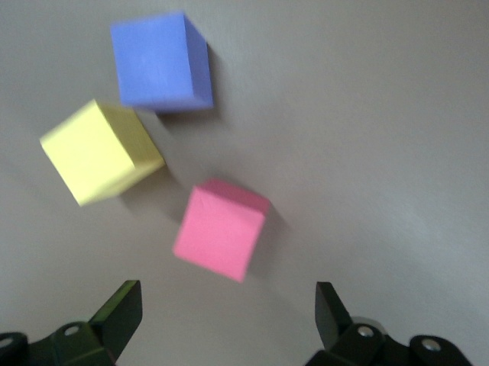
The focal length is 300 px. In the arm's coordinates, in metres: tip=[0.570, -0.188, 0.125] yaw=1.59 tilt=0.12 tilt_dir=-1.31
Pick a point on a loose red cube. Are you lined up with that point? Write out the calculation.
Loose red cube: pixel (222, 229)
Where the gripper would land: (244, 253)
Gap right in the picture ≈ -0.017 m
Gap up in the picture ≈ 0.019 m
Picture right, in the arm's axes = (cos(yaw), sin(yaw)) = (cos(1.59), sin(1.59)) = (-0.019, 1.000)
Picture up, in the arm's axes = (-sin(yaw), cos(yaw)) = (-1.000, -0.019)
Move = gap right × picture right + gap up × picture up = -0.017 × (-0.019, 1.000) + 0.019 × (-1.000, -0.019) = (-0.019, -0.017) m
Target = tip + move = (0.570, -0.188) + (-0.019, -0.017) = (0.551, -0.205) m
Distance to move = √((-0.019)² + (-0.017)²) = 0.025 m
Lined up (within 0.02 m)? 0.025 ≥ 0.02, so no
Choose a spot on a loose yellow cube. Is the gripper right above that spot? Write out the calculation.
Loose yellow cube: pixel (100, 151)
Where the gripper would land: (244, 253)
Gap right in the picture ≈ -0.113 m
Gap up in the picture ≈ 0.083 m
Picture right, in the arm's axes = (cos(yaw), sin(yaw)) = (cos(1.59), sin(1.59)) = (-0.019, 1.000)
Picture up, in the arm's axes = (-sin(yaw), cos(yaw)) = (-1.000, -0.019)
Move = gap right × picture right + gap up × picture up = -0.113 × (-0.019, 1.000) + 0.083 × (-1.000, -0.019) = (-0.081, -0.115) m
Target = tip + move = (0.570, -0.188) + (-0.081, -0.115) = (0.489, -0.303) m
Distance to move = √((-0.081)² + (-0.115)²) = 0.141 m
Lined up (within 0.02 m)? 0.141 ≥ 0.02, so no
